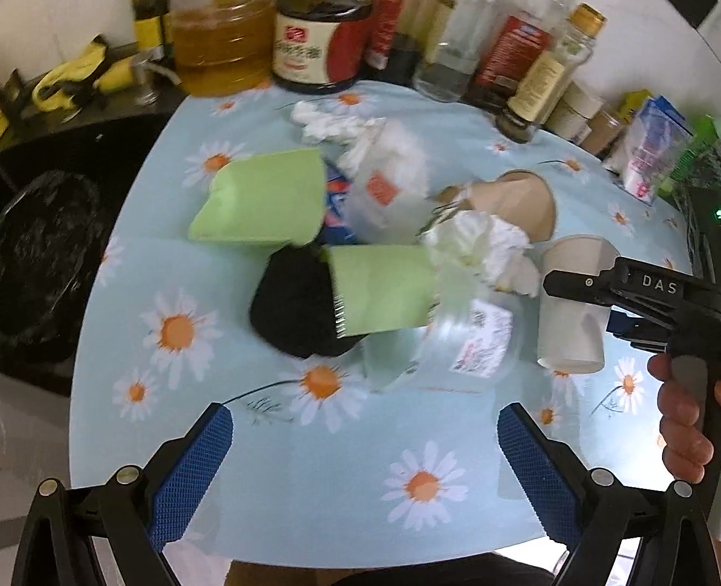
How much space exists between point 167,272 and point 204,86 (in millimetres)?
223

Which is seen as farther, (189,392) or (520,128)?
(520,128)

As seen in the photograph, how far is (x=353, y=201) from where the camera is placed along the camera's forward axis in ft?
0.690

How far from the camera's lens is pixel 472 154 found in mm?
320

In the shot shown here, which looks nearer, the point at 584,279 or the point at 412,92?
the point at 584,279

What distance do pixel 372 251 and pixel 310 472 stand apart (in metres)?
0.140

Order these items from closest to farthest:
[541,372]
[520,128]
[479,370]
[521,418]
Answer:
[521,418] < [479,370] < [541,372] < [520,128]

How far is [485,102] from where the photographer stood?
357 millimetres

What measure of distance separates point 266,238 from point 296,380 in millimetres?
92

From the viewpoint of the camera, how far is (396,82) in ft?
1.116

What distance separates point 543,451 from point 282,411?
0.531 ft

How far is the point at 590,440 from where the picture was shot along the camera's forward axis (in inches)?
8.69

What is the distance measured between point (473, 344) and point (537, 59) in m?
0.332

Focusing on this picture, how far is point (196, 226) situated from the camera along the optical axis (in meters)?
0.208

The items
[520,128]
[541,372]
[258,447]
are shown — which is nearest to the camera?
[258,447]

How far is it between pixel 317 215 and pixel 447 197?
0.100 m

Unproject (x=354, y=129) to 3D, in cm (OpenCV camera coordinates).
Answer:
(-0.6, -14.4, 26.7)

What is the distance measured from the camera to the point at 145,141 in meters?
0.312

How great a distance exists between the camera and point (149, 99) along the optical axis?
28.4 centimetres

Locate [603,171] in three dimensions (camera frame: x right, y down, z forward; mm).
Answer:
(365, -192, 380)

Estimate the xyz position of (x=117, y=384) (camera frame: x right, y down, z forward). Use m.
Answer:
(-0.171, 0.060, 0.180)

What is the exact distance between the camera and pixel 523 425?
0.087 m
